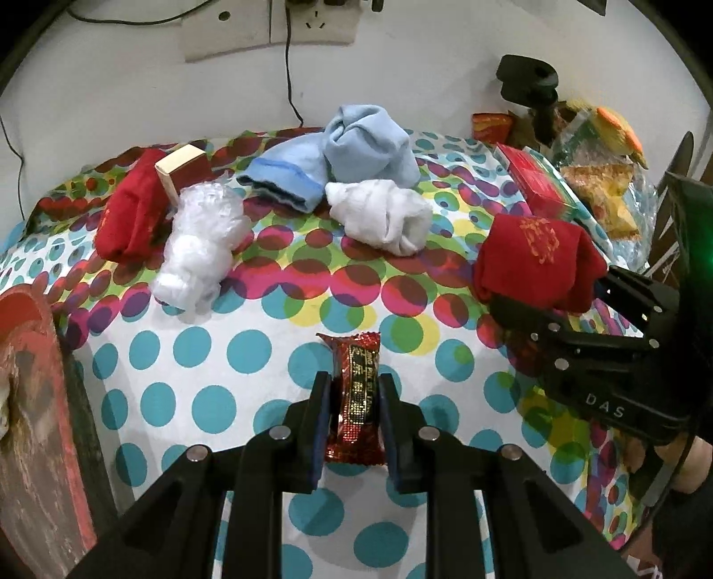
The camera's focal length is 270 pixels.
**Question:** Estimate how far from the lens the surface at column 506, row 391 is. In meters, please. Number only.
**Answer:** 0.132

**Question:** Tell me whether the surface at column 265, row 454 is closer to the camera than the surface at column 203, row 345. Yes or no?
**Answer:** yes

**Question:** What is the distance between the camera and the surface at column 277, row 433 (meters)? Number only.
**Answer:** 0.076

**Question:** Which one is more in the foreground, the surface at column 305, row 445 or the surface at column 116, row 304?
**Answer:** surface at column 305, row 445

**Question:** Quick one: depth of the surface at column 509, row 230 (meters)? Number only.
**Answer:** 0.138

